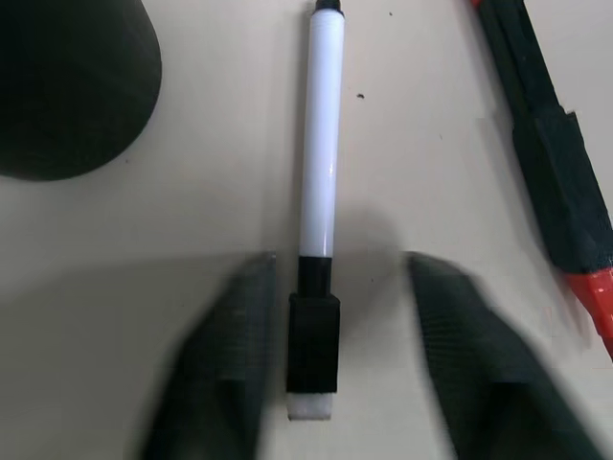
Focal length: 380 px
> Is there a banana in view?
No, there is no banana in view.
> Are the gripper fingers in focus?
No, the dark gripper fingers at the bottom are very blurry.
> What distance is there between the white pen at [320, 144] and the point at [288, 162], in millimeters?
13
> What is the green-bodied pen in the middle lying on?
The pen in the middle has a white body, not green, and it lies on a pale, plain surface.
